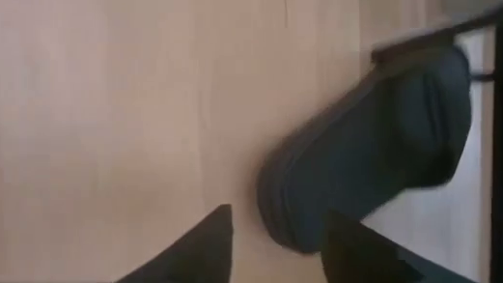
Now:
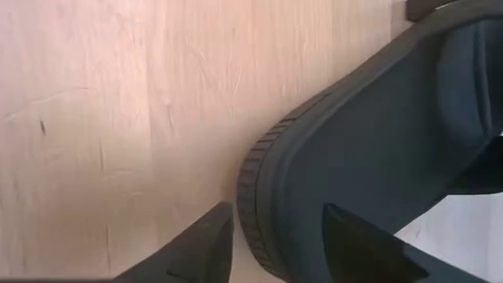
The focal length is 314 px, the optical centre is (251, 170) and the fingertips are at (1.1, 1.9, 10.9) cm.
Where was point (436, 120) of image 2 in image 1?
[396, 135]
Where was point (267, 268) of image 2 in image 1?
[273, 237]
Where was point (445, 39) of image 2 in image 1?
[397, 81]
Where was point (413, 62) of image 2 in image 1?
[375, 96]
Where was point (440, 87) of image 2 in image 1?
[398, 113]
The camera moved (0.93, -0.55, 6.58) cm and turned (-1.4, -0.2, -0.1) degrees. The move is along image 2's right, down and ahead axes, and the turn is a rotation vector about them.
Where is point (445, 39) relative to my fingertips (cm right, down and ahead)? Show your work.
Same point in image 1: (397, 81)
Lens distortion: small
With the camera's turn undone = (397, 81) rotated by (1.4, 0.2, 0.1) degrees = (400, 73)
Shift in x = 400 - 445 = -45 px
Pixels from centre = 400 - 251 = 149 px
Depth = (focal length * move right - pixels from centre * move ahead) / shift = (314 * 0.93 - 149 * 6.58) / (-45) = (292.02 - 980.42) / (-45) = -688.4 / (-45) = 15.3 cm
Right of the camera ~ 9.6 cm
Down from the camera ~ -6.5 cm
Offset = (right, down, depth) - fingertips = (9.6, -6.5, 15.3) - (1.1, 1.9, 10.9) = (8.5, -8.4, 4.4) cm
Is that point where the fingertips would close? no
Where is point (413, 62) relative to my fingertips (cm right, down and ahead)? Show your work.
Same point in image 1: (375, 96)
Lens distortion: small
With the camera's turn undone = (375, 96) rotated by (1.4, 0.2, 0.1) degrees = (377, 88)
Shift in x = 377 - 413 = -36 px
Pixels from centre = 377 - 251 = 126 px
Depth = (focal length * move right - pixels from centre * move ahead) / shift = (314 * 0.93 - 126 * 6.58) / (-36) = (292.02 - 829.08) / (-36) = -537.06 / (-36) = 14.9 cm
Right of the camera = (x - centre x) * depth / focal length = (413 - 251) * 14.9 / 314 = 7.7 cm
Down from the camera = (y - centre y) * depth / focal length = (62 - 170) * 14.9 / 314 = -5.1 cm
Offset = (right, down, depth) - fingertips = (7.7, -5.1, 14.9) - (1.1, 1.9, 10.9) = (6.6, -7.0, 4.0) cm
Is that point where the fingertips would close? no
